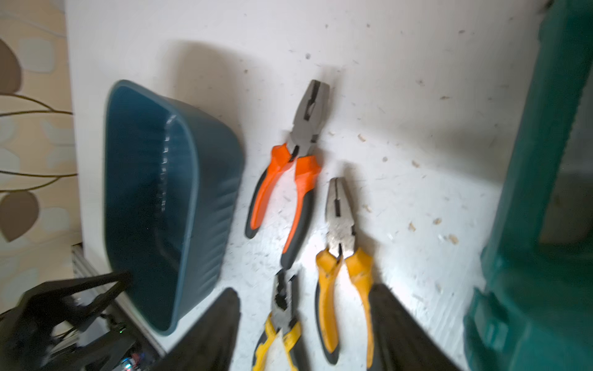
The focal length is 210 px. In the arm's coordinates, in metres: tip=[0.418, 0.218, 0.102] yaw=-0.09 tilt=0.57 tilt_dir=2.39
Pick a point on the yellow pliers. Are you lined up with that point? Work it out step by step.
Yellow pliers: pixel (283, 321)
Going straight down, the gripper lands at: (346, 238)
Error right in the picture ~ -0.064 m
Error up in the picture ~ -0.095 m
Picture right, in the arm's axes = (cos(yaw), sin(yaw)) = (cos(-0.09), sin(-0.09)) = (0.996, -0.090)
Picture up, in the arm's axes = (-sin(yaw), cos(yaw)) = (0.090, 0.996)
Move = error right * picture right + error up * picture up = -0.064 * (0.996, -0.090) + (-0.095) * (0.090, 0.996) = (-0.072, -0.089) m
Goal = tip + move = (0.418, 0.218) + (-0.072, -0.089) = (0.346, 0.129) m
Length of the move = sqrt((-0.072)**2 + (-0.089)**2) = 0.114 m
Lined up (within 0.02 m)? 0.114 >= 0.02, so no
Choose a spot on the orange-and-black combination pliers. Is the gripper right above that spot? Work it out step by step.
Orange-and-black combination pliers: pixel (297, 148)
Going straight down, the gripper lands at: (346, 238)
Error right in the picture ~ -0.045 m
Error up in the picture ~ 0.066 m
Picture right, in the arm's axes = (cos(yaw), sin(yaw)) = (cos(-0.09), sin(-0.09)) = (0.996, -0.090)
Picture up, in the arm's axes = (-sin(yaw), cos(yaw)) = (0.090, 0.996)
Move = error right * picture right + error up * picture up = -0.045 * (0.996, -0.090) + 0.066 * (0.090, 0.996) = (-0.039, 0.070) m
Goal = tip + move = (0.418, 0.218) + (-0.039, 0.070) = (0.379, 0.288) m
Length of the move = sqrt((-0.039)**2 + 0.070**2) = 0.080 m
Lined up (within 0.02 m)? 0.080 >= 0.02, so no
